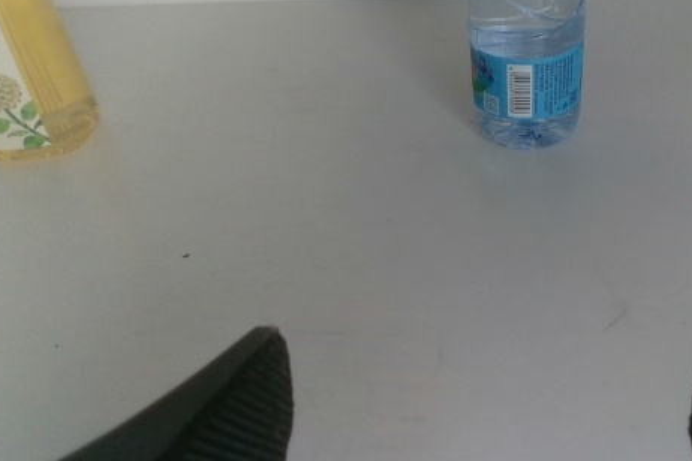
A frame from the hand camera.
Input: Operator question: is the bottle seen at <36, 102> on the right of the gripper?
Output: No.
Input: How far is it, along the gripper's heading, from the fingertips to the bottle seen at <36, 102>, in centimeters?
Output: 30.0 cm.
